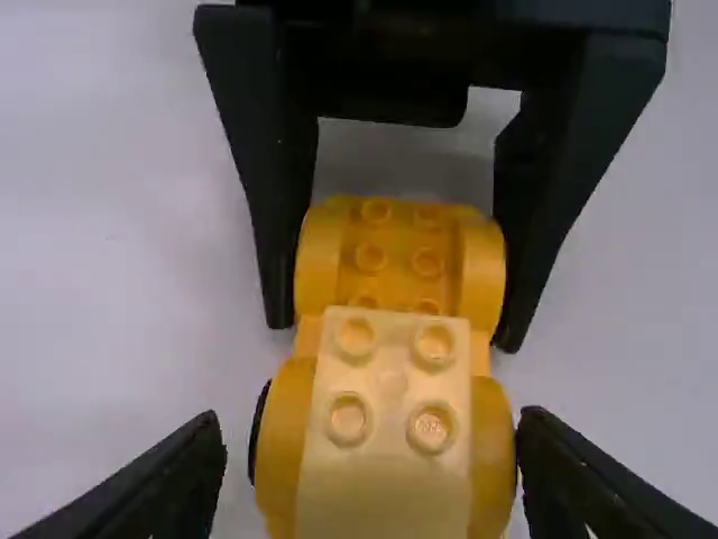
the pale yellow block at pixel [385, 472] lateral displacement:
0.3 centimetres right
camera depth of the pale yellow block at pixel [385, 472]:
8.2 centimetres
